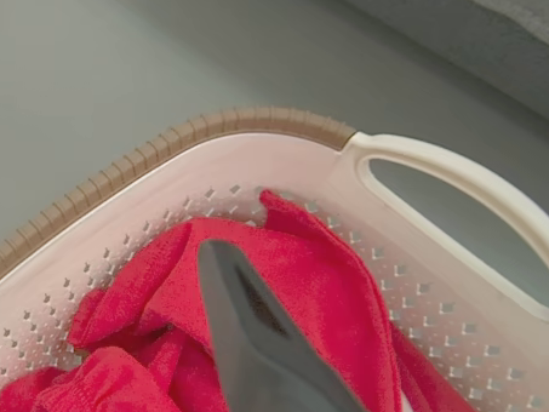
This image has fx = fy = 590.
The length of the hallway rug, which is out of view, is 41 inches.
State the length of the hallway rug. The hallway rug is 41 inches long.
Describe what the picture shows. A dark gripper finger reaches over a pale basket with a brown rim and a cream handle, with bright red fabric inside, on a grey surface.
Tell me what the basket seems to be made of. The basket seems to be made of plastic.
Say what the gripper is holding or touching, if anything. Possibly touching the red fabric
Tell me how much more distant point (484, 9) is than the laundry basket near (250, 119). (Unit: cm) Something like 13 centimeters.
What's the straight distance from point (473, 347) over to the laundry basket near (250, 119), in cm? Best guess: 15 centimeters.
